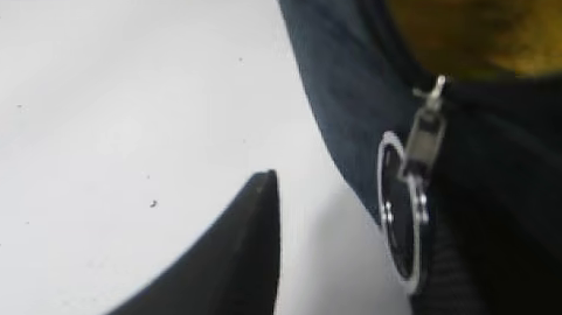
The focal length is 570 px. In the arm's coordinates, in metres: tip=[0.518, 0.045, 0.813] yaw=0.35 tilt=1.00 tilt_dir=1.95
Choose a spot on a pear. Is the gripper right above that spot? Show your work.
Pear: at (533, 11)
Spot straight below the gripper: (350, 276)
Error right in the picture ≈ 0.046 m
Error up in the picture ≈ 0.044 m
Picture right, in the arm's axes = (cos(yaw), sin(yaw)) = (cos(0.35), sin(0.35)) = (0.939, 0.343)
Picture up, in the arm's axes = (-sin(yaw), cos(yaw)) = (-0.343, 0.939)
Move = error right * picture right + error up * picture up = 0.046 * (0.939, 0.343) + 0.044 * (-0.343, 0.939) = (0.028, 0.057) m
Target = tip + move = (0.518, 0.045) + (0.028, 0.057) = (0.546, 0.102) m
Length of the move = sqrt(0.028^2 + 0.057^2) = 0.064 m
Lined up (within 0.02 m)? 0.064 >= 0.02, so no
